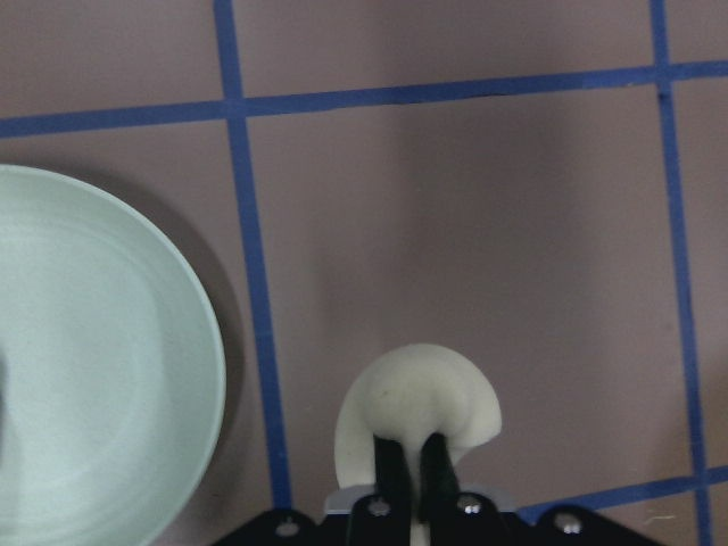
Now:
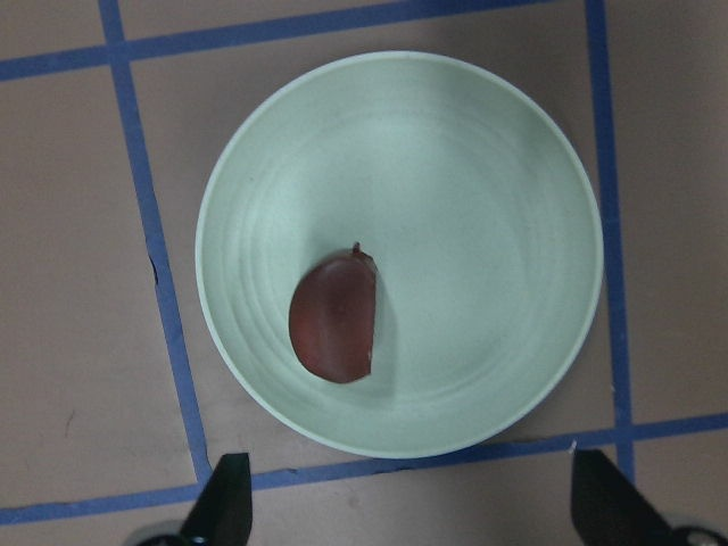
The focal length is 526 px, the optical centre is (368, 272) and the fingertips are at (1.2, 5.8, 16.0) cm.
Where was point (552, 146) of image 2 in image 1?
[172, 261]
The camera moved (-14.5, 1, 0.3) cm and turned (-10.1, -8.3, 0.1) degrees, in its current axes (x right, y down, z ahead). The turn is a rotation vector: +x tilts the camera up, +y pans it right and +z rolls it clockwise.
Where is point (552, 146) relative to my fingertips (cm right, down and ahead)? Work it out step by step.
Match in image 1: (172, 261)
Lens distortion: small
Without the rotation = (172, 261) rotated by (10.1, 8.3, -0.1) degrees = (252, 169)
Disparity in x = 252 - 552 = -300 px
Pixels from centre = 252 - 368 = -116 px
Depth = (focal length * move right - pixels from centre * move ahead) / disparity = (526 * (-14.5) - (-116) * 0.3) / (-300) = (-7627 - (-34.8)) / (-300) = -7592.2 / (-300) = 25.3 cm
Right of the camera = (x - centre x) * depth / focal length = (552 - 368) * 25.3 / 526 = 8.9 cm
Down from the camera = (y - centre y) * depth / focal length = (146 - 272) * 25.3 / 526 = -6.1 cm
Offset = (right, down, depth) - fingertips = (8.9, -6.1, 25.3) - (1.2, 5.8, 16.0) = (7.7, -11.9, 9.3) cm
If I closed now, would that point be between the fingertips? no
